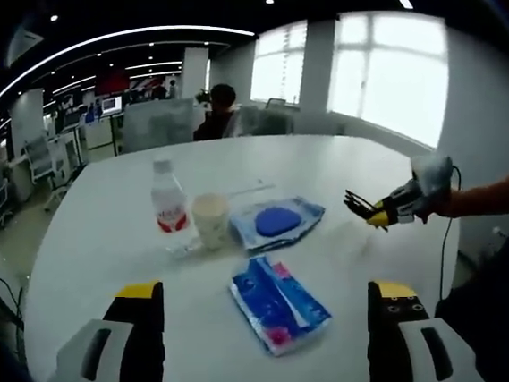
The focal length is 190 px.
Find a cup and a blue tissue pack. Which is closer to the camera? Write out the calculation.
Cup: at (211, 209), depth ≈ 31.2 cm
Blue tissue pack: at (283, 312), depth ≈ 21.3 cm
Depths: 21.3 < 31.2
Closer: blue tissue pack
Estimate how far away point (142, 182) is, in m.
0.528
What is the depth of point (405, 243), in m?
0.381
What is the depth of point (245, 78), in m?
4.684
